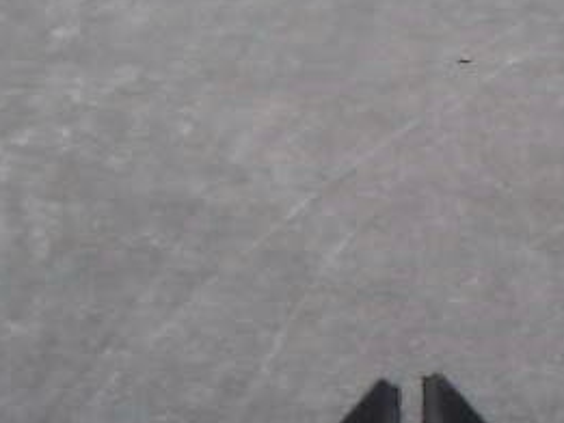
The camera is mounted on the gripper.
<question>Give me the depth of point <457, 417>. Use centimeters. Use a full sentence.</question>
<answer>The z-distance from the camera to point <457, 417> is 11.1 centimeters.</answer>
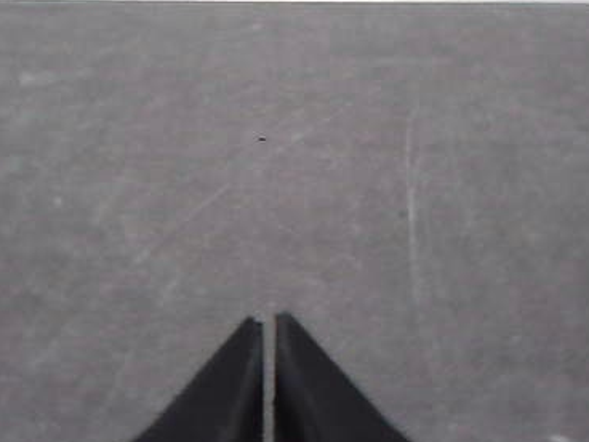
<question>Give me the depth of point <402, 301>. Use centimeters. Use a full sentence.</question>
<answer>The z-distance from the camera to point <402, 301> is 33.2 centimeters.</answer>
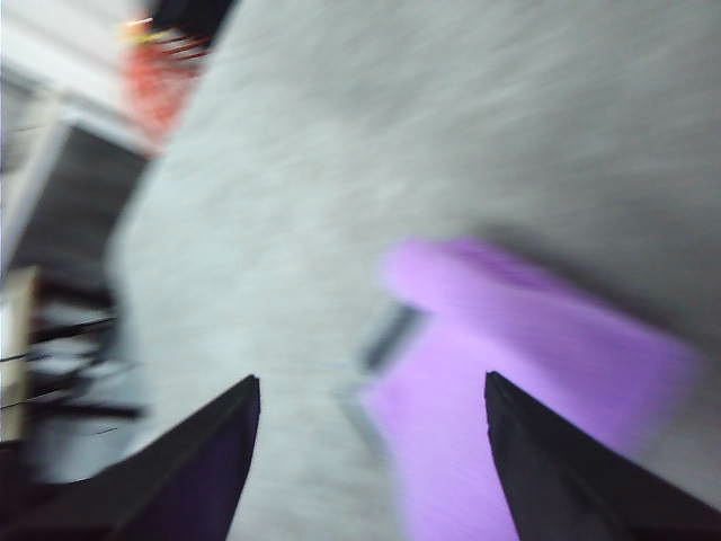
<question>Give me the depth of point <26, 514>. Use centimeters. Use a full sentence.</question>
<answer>The z-distance from the camera to point <26, 514> is 37.5 centimeters.</answer>
